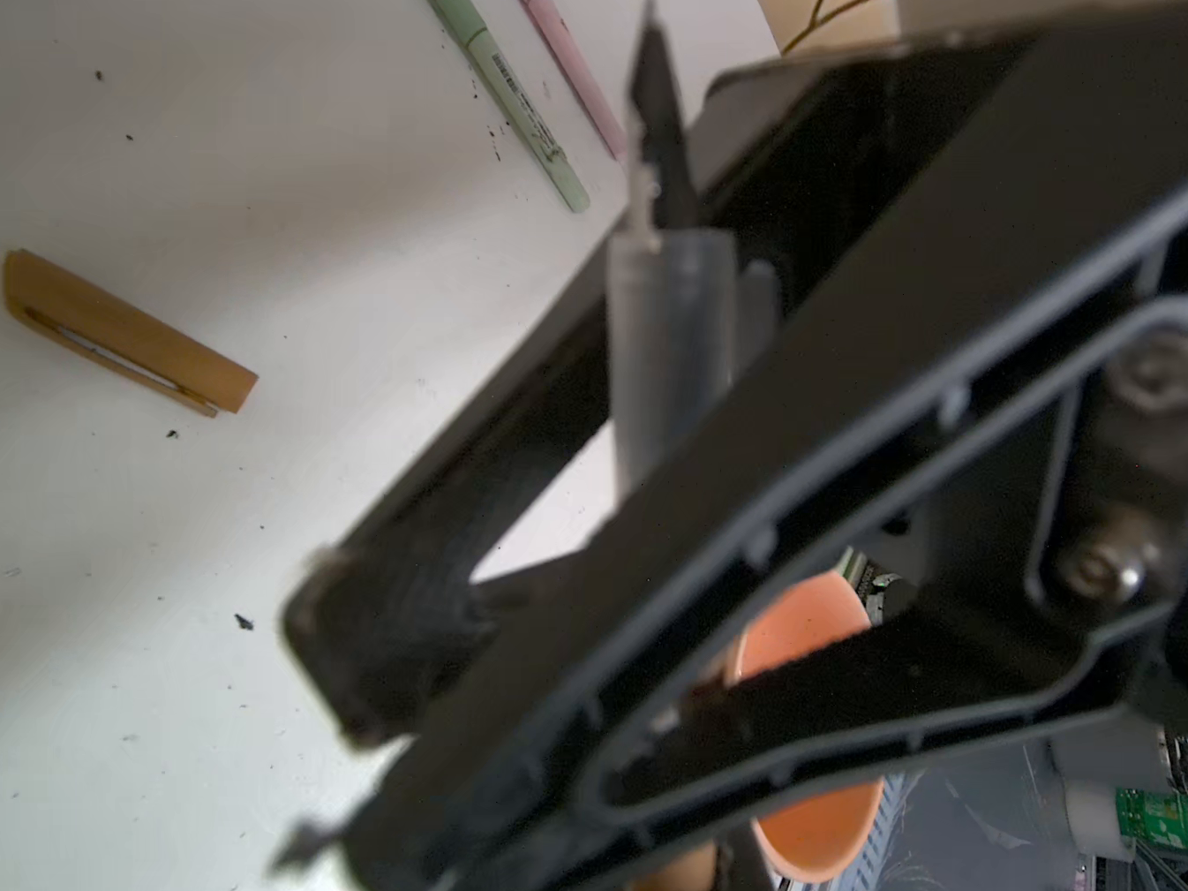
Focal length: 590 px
Query: Suppose the short tan-brown plastic pen cap at pixel (x=130, y=331) gets bumped leftward in the photo. Does that move it toward the centre?
Result: no
Query: Applying a synthetic depth-of-field filter focused right near the lens, which would lose more detail, the slim pale pink pen at pixel (x=556, y=46) or the short tan-brown plastic pen cap at pixel (x=130, y=331)?
Result: the slim pale pink pen
Query: A time-of-flight sensor at the camera times light round trips. Which gives the longer round trip: the short tan-brown plastic pen cap at pixel (x=130, y=331) or the slim pale green pen at pixel (x=496, y=75)?
Result: the slim pale green pen
Query: If I tell a helper to swap the slim pale pink pen at pixel (x=556, y=46) with the short tan-brown plastic pen cap at pixel (x=130, y=331), in which direction would they carry the short tan-brown plastic pen cap at pixel (x=130, y=331) across the image, left or right?
Result: right
